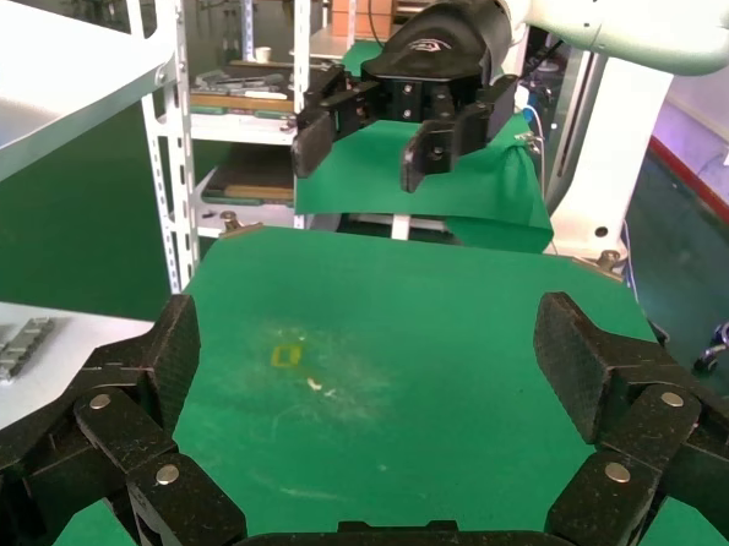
Point (x=698, y=328) is farther from the camera than point (x=300, y=437) by 163.0 cm.
In camera coordinates, the yellow square seen at (x=287, y=356) has a depth of 58.8 cm.
The distance between the camera and point (x=522, y=314) comes out to 70.0 cm.
Depth-wise, of point (x=458, y=344) and point (x=27, y=151), the nearer is point (x=27, y=151).
Measured in 3D, the distance from point (x=27, y=151) to the yellow square seen at (x=287, y=356) is 32.1 cm.
From the lens, point (x=371, y=334) is about 63.4 cm away.
Point (x=467, y=316) is at a depth of 68.5 cm.
